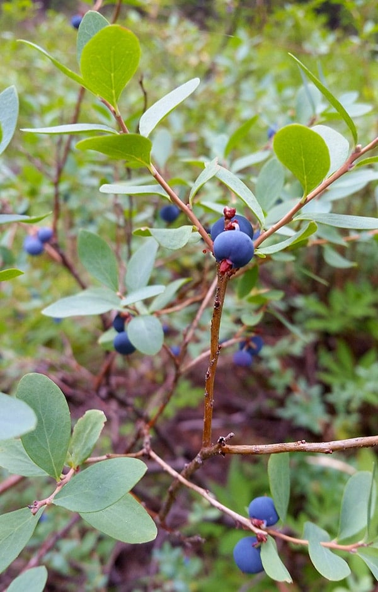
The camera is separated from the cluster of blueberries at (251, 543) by 14 cm.
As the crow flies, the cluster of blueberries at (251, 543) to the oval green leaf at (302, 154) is 9 cm.
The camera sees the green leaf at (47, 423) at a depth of 13 cm.
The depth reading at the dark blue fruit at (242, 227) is 13 cm.
